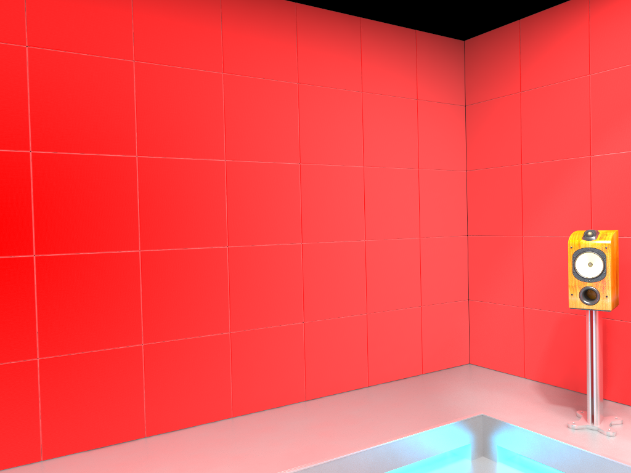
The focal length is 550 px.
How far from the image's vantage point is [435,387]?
12.1 feet

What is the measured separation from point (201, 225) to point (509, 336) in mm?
2345

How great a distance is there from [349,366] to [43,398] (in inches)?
72.1

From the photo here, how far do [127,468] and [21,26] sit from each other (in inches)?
84.4

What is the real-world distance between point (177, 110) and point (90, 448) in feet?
5.97

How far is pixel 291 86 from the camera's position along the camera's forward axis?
338cm

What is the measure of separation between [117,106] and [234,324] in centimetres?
136

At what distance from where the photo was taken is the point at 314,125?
11.4 feet

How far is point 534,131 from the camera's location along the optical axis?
371cm

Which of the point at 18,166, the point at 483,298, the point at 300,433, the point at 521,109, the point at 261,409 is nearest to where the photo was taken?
the point at 18,166

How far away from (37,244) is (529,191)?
9.99 feet

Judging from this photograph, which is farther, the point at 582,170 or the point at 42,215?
the point at 582,170

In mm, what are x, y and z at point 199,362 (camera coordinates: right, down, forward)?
(-654, 710, 3077)

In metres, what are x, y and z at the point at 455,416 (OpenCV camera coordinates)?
(0.80, 1.03, 3.12)

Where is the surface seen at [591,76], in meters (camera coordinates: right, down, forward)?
(1.70, -0.98, 3.36)

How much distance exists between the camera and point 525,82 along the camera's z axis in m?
3.76

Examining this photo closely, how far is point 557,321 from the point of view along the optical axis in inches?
142

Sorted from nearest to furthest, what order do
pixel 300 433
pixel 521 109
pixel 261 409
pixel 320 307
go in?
pixel 300 433 → pixel 261 409 → pixel 320 307 → pixel 521 109

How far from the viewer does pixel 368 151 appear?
3709 mm

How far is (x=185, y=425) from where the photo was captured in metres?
3.03

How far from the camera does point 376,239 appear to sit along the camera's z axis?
3.75m

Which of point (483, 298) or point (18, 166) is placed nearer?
point (18, 166)

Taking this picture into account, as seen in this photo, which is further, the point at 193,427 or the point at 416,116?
the point at 416,116
